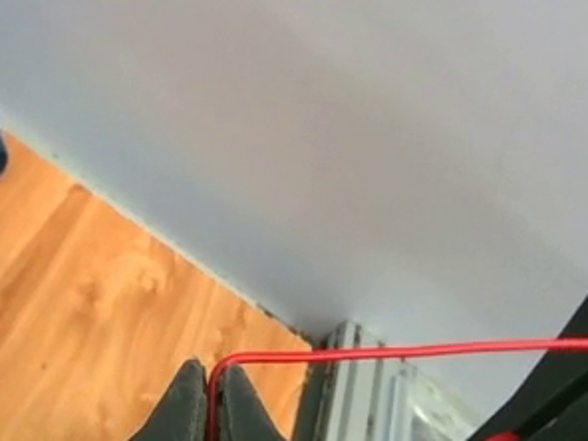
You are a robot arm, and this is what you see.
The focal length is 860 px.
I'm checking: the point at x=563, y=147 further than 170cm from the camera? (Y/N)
N
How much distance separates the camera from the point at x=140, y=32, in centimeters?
I'd say 70.2cm.
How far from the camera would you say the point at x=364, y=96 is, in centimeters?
About 70.8cm from the camera.
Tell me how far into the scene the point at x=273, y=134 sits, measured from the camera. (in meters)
About 0.742m.
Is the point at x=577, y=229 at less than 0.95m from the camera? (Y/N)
Y
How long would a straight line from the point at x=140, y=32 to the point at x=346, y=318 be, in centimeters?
Approximately 34.4cm.
